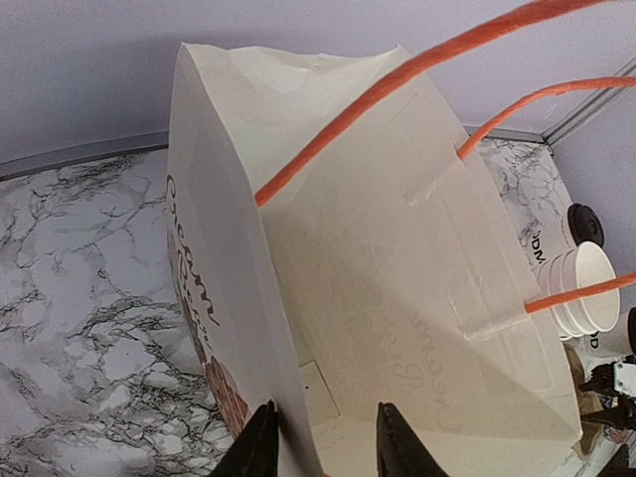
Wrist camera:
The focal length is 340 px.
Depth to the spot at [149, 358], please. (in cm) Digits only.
29.6
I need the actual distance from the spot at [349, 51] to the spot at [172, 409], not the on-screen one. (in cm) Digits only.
44.5
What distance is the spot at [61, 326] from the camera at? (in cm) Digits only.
27.6
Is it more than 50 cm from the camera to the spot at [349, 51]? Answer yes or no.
no
